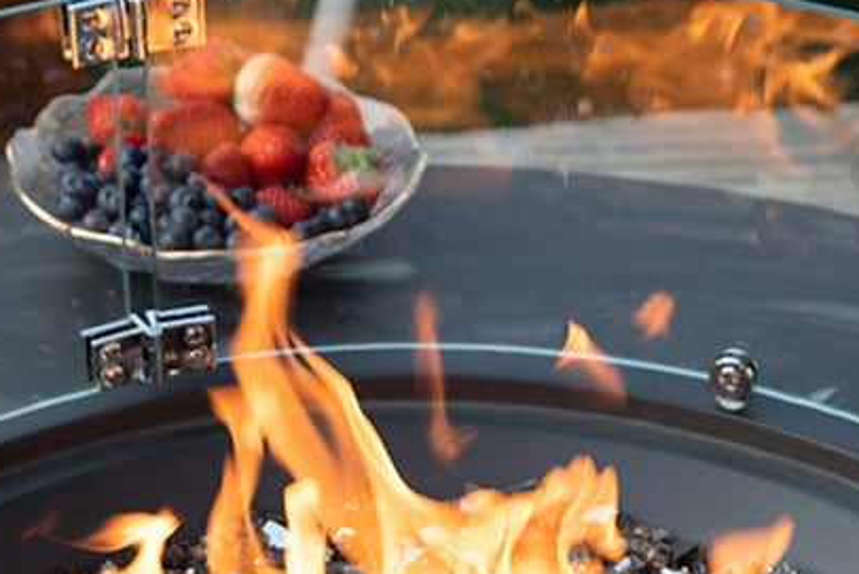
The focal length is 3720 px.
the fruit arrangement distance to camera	6 ft
